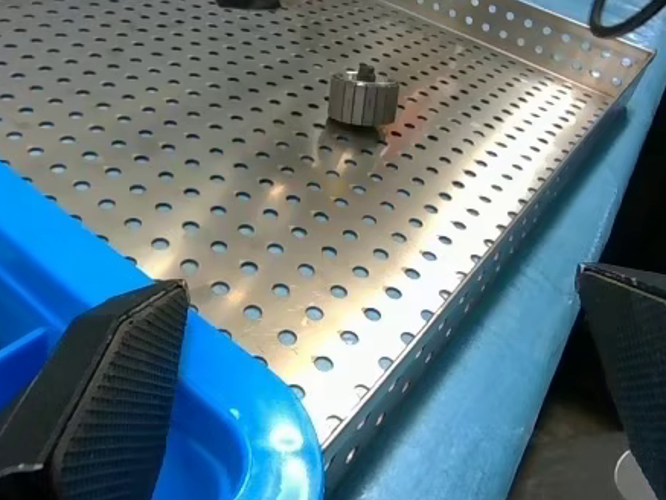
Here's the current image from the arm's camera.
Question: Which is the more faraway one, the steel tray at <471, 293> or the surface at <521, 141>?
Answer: the surface at <521, 141>

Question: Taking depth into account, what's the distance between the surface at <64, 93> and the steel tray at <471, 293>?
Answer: about 21.1 centimeters

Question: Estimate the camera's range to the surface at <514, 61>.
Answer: about 45.2 centimeters

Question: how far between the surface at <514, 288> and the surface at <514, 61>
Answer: about 26.1 centimeters

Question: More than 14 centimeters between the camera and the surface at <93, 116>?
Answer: yes

